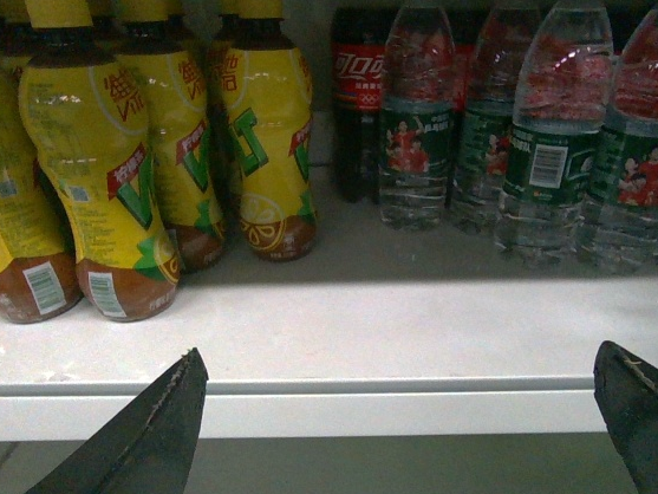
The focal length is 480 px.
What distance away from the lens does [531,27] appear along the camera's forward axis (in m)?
0.356

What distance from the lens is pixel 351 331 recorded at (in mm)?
327

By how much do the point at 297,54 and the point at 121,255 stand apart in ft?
0.603

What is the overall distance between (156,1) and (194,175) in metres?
0.116

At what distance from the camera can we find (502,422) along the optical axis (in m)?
0.280

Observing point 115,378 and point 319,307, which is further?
point 319,307

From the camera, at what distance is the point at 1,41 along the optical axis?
1.118 feet

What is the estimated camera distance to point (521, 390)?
0.913 ft

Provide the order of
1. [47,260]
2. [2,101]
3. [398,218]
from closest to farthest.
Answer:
[2,101], [47,260], [398,218]

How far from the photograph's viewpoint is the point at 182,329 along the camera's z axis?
0.334 m

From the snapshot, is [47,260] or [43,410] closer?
[43,410]

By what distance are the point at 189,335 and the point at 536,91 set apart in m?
0.300

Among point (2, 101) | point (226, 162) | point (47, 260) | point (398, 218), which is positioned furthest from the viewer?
point (398, 218)

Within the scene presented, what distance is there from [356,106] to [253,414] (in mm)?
305

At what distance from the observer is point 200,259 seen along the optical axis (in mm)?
393

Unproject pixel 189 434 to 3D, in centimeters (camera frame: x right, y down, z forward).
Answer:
(-2.6, 3.6, 9.0)

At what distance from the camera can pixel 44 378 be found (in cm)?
29.3

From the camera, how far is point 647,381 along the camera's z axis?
8.0 centimetres

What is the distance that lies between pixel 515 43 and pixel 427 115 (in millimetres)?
86

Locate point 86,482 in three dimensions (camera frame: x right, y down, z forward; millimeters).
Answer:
(-33, 32, 65)

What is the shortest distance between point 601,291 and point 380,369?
201 mm

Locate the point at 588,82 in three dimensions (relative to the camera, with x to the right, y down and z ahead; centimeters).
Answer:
(18.1, -11.5, 32.2)
